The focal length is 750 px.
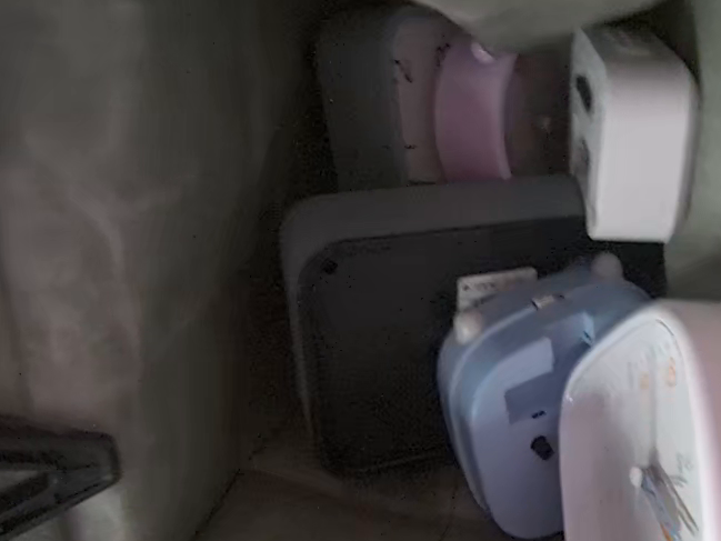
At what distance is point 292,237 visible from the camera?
0.280 metres

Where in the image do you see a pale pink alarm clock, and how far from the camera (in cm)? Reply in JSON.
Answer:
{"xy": [690, 473], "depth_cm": 16.9}

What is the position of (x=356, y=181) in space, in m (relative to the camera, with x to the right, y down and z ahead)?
(0.002, -0.031, 0.316)

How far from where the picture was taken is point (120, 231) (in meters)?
0.211

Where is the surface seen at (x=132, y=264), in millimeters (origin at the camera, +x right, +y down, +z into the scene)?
(-55, 1, 215)

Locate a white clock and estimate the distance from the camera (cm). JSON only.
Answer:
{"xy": [633, 139], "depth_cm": 22.6}

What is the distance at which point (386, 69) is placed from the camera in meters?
0.303

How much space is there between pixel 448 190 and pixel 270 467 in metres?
0.121

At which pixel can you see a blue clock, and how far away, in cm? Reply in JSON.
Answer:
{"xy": [518, 403], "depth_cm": 25.2}

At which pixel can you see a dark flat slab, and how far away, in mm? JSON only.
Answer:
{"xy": [380, 336], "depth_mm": 282}

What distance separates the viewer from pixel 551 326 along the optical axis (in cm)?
25.0

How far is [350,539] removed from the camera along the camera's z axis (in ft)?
0.859

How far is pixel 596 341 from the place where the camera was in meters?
0.246

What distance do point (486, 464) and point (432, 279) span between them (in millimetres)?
66

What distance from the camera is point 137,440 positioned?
8.81 inches

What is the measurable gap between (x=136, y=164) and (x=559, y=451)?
151mm

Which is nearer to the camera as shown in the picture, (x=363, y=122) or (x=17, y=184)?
(x=17, y=184)

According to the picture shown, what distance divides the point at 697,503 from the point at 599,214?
0.340 ft

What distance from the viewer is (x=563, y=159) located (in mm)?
311

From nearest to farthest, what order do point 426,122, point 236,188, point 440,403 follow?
point 236,188 < point 440,403 < point 426,122

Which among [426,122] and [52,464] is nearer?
[52,464]
